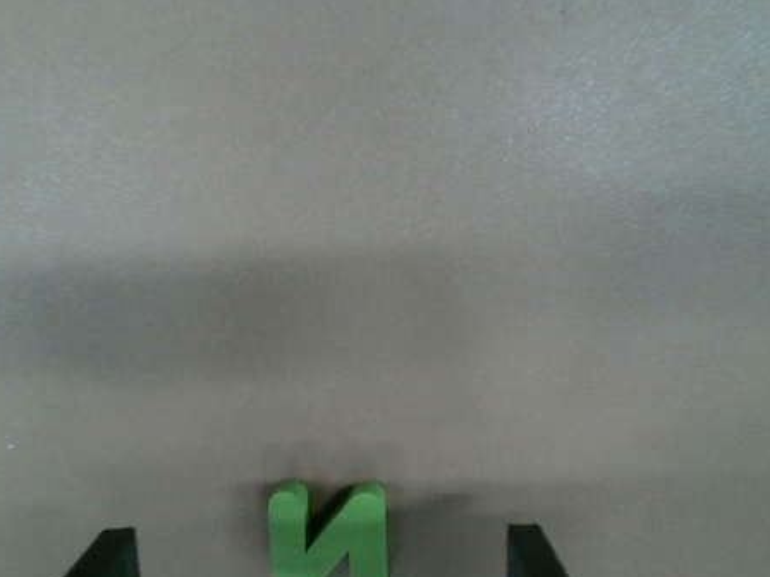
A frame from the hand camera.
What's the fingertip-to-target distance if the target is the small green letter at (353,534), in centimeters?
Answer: The fingertips are 0.9 centimeters from the small green letter at (353,534).
